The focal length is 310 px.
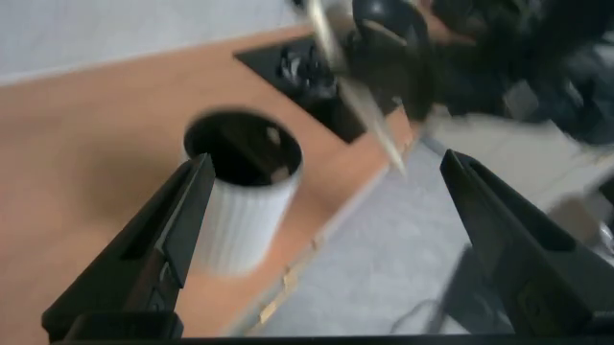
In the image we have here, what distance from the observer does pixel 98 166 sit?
502 millimetres

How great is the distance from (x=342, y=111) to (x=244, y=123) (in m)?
0.517

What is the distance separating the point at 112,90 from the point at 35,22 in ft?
0.498

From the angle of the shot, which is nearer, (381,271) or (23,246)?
(23,246)

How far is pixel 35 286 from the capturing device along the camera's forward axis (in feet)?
1.219

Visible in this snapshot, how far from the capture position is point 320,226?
584mm

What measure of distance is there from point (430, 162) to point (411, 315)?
1082 mm

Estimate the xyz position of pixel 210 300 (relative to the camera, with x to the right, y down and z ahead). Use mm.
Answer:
(-132, 175, 430)

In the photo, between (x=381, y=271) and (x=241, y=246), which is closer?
(x=241, y=246)

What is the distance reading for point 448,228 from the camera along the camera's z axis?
1.793 m

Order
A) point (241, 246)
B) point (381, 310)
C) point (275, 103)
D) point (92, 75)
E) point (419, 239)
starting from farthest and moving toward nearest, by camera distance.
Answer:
point (419, 239)
point (381, 310)
point (275, 103)
point (92, 75)
point (241, 246)

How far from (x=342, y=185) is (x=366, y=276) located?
934mm

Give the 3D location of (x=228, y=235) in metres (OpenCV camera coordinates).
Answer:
(-0.089, 0.071, 0.363)

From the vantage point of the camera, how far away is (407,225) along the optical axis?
171.6 cm

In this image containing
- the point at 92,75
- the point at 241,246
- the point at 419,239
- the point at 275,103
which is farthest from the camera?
the point at 419,239

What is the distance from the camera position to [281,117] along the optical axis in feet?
2.476

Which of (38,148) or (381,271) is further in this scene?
(381,271)

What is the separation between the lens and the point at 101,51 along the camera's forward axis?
652 millimetres

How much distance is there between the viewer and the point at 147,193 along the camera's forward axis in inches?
19.70

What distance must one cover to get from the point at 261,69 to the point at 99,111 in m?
0.423

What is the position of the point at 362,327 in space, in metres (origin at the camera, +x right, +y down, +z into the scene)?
(0.240, 0.648, 1.310)

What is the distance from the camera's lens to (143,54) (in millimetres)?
728

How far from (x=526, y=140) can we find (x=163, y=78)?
2053 mm
